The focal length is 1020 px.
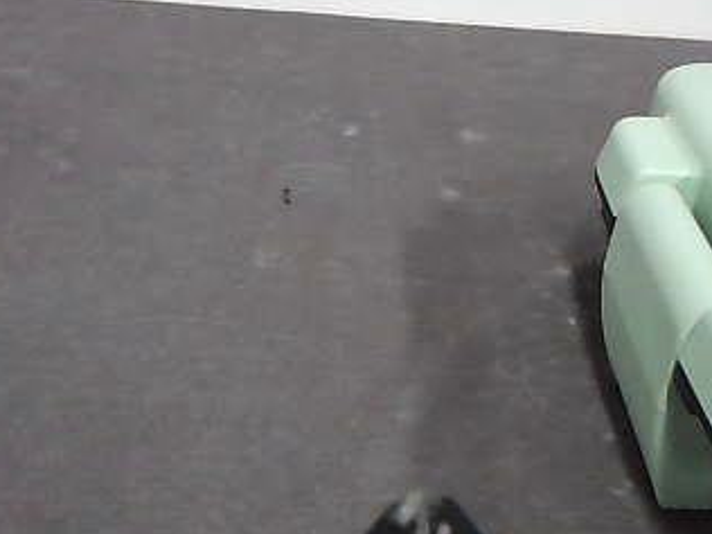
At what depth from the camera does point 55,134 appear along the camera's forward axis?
515 mm

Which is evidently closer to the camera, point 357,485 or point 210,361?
point 357,485

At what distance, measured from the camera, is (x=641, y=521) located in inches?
11.66

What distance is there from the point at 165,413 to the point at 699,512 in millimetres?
169

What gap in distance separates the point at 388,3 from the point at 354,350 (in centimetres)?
40.4

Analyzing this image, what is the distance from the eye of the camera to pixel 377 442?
1.060 ft

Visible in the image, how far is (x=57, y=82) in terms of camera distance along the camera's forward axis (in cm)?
57.3

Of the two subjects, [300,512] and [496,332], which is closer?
[300,512]

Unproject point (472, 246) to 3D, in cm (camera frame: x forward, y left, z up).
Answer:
(43.6, -5.0, 0.9)

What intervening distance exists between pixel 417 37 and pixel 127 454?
0.436 meters

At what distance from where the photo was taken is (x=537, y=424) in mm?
334

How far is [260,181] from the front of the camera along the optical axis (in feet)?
1.580

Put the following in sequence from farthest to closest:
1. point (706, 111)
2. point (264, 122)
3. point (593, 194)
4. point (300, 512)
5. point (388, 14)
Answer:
point (388, 14) → point (264, 122) → point (593, 194) → point (706, 111) → point (300, 512)

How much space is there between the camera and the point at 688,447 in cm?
28.1

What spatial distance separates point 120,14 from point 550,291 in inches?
15.75

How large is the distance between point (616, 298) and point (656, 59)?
0.380 metres

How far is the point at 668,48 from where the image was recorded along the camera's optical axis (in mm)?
686

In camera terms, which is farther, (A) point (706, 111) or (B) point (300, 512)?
(A) point (706, 111)

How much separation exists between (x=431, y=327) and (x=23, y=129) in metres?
0.250

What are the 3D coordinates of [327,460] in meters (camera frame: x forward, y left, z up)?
(0.315, 0.009, -0.060)

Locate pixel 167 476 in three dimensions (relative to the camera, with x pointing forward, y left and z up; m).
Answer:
(0.306, 0.055, -0.062)

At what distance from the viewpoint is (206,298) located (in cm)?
39.1

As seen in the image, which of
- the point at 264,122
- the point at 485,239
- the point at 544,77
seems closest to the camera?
the point at 485,239
